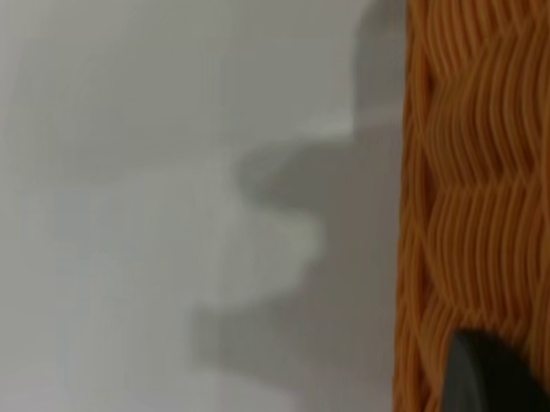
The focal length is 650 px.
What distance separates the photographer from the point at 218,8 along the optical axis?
29.1 cm

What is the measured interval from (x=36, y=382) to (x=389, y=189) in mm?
180

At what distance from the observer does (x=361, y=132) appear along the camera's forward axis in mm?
282

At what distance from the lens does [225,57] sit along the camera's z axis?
29.0cm

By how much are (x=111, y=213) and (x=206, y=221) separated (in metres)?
0.044

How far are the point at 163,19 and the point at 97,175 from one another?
0.249 ft

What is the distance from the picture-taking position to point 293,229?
28.3 centimetres

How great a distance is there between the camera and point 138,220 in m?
0.290

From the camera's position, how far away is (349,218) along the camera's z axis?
281 millimetres

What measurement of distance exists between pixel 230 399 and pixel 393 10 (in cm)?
18.3

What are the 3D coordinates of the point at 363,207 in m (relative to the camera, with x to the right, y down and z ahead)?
(0.038, 0.001, 0.281)

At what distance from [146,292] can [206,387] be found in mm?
50

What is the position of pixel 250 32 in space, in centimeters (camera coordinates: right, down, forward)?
(-1.1, -7.7, 28.9)

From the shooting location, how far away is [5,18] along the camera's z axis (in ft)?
0.986

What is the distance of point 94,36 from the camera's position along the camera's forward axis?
0.971 ft

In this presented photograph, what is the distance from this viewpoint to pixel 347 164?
282 millimetres

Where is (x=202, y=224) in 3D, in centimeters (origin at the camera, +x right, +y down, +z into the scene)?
(-3.2, 0.8, 28.7)

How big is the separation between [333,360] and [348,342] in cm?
1.0
